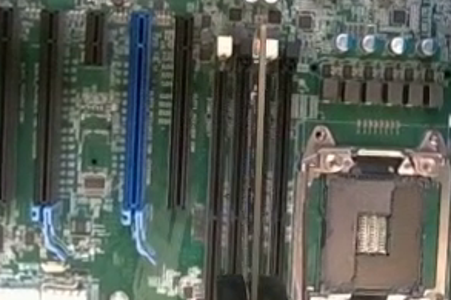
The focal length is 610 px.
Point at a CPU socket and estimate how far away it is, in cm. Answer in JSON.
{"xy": [373, 231], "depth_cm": 29.3}
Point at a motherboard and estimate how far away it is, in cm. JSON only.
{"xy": [83, 179], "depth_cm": 28.5}
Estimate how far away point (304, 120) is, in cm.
29.0
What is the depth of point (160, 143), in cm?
28.7
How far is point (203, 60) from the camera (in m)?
0.286
